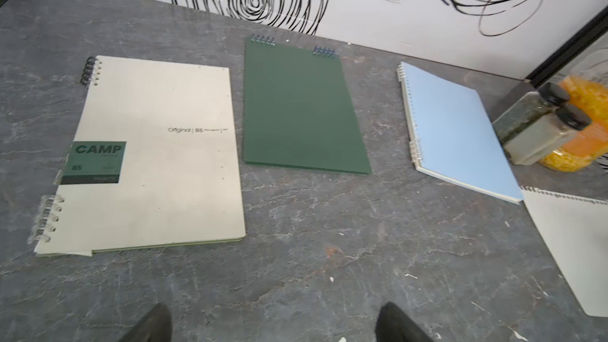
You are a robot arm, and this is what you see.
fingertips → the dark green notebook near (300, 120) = 33.2 cm
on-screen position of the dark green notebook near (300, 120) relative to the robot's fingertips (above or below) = above
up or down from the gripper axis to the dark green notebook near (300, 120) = down
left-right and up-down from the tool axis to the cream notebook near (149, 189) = left 13.8 cm and down 6.7 cm
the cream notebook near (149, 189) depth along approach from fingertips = 18.1 cm
